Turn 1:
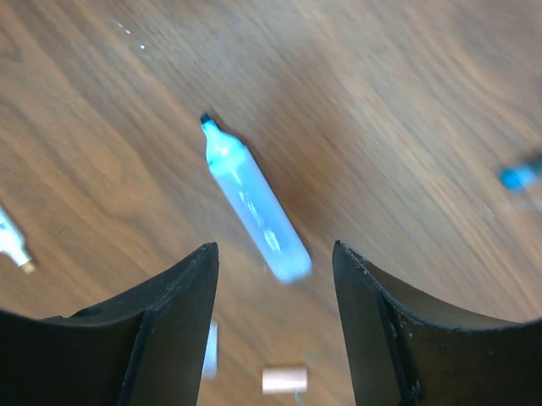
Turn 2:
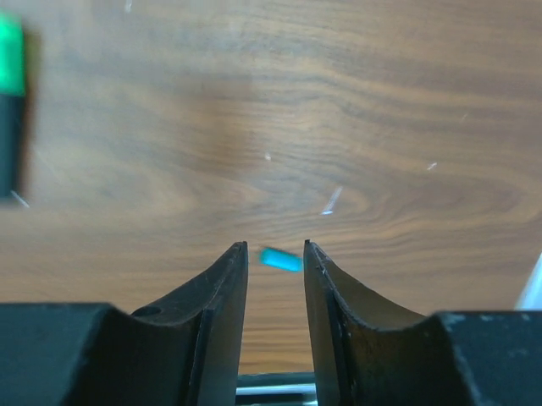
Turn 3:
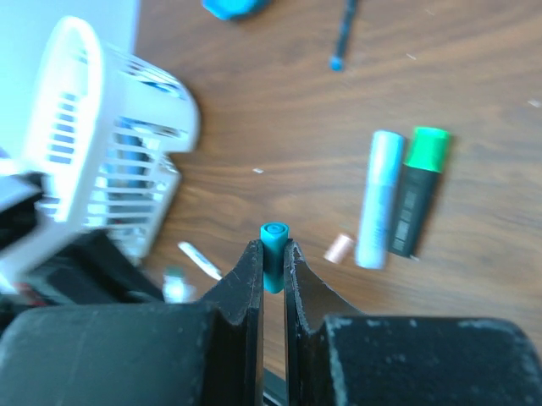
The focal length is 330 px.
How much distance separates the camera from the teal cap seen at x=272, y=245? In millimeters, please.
~136 millimetres

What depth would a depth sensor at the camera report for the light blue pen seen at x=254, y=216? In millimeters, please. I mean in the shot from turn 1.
~179 millimetres

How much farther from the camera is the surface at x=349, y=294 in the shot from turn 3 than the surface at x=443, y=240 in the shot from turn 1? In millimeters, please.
128 millimetres

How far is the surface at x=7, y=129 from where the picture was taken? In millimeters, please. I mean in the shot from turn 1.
~191 millimetres

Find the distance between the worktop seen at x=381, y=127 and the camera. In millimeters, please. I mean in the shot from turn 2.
~239 millimetres

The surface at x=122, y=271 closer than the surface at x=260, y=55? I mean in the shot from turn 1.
no

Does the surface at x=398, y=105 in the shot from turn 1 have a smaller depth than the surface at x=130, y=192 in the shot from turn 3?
yes

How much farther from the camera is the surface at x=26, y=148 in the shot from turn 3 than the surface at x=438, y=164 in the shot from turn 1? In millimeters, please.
472 millimetres

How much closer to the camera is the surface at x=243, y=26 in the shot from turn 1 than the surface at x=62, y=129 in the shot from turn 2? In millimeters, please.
42 millimetres

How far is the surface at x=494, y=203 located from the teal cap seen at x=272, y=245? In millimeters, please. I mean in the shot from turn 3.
~190 millimetres

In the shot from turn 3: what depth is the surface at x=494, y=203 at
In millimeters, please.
~239 millimetres

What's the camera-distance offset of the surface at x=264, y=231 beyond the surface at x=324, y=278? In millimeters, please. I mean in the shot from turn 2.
~155 millimetres

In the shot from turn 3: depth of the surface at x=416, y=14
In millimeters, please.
~290 millimetres

